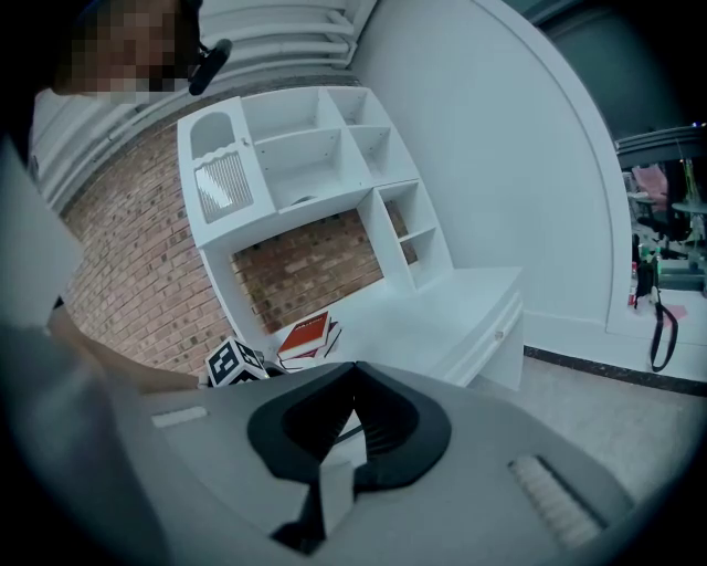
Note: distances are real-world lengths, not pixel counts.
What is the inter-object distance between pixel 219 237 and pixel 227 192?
0.159 metres

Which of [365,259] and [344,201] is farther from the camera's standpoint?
[365,259]

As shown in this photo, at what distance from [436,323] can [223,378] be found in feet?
1.649

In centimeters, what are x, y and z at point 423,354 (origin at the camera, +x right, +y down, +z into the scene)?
(15.6, 17.2, 36.1)

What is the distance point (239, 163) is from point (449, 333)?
0.867 metres

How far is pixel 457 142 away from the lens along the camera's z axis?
0.668 metres

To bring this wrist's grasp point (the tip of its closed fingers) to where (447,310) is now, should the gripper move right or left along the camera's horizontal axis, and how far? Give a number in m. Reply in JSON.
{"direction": "right", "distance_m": 0.296}

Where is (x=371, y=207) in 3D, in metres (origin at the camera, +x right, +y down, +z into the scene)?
(0.066, -0.336, 0.723)

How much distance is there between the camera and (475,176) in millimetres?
696

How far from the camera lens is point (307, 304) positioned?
0.857 meters

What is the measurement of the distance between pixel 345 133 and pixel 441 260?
0.775 m

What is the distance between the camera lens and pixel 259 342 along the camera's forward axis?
1.963 ft

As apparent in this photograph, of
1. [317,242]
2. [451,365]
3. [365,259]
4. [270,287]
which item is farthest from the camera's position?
[365,259]

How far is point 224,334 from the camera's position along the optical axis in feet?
2.316

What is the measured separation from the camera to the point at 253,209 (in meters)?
0.478

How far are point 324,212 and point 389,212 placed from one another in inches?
17.40

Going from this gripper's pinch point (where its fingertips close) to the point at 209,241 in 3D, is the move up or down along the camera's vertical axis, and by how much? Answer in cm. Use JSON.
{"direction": "up", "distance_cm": 18.2}

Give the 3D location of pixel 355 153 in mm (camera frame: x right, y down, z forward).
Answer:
(-8, -553, 619)

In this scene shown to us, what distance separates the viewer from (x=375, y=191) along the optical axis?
25.65 inches

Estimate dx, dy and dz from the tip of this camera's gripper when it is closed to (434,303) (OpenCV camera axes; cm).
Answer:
(28.7, 2.8, 46.4)

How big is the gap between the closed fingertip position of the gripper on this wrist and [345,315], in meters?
0.697

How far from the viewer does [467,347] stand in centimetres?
35.6

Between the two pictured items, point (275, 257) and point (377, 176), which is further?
point (377, 176)

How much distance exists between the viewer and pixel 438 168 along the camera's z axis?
2.802ft

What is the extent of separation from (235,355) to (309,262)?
2.274 feet

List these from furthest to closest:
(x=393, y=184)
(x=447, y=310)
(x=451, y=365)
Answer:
(x=393, y=184), (x=447, y=310), (x=451, y=365)

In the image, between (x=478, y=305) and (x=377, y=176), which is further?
(x=377, y=176)
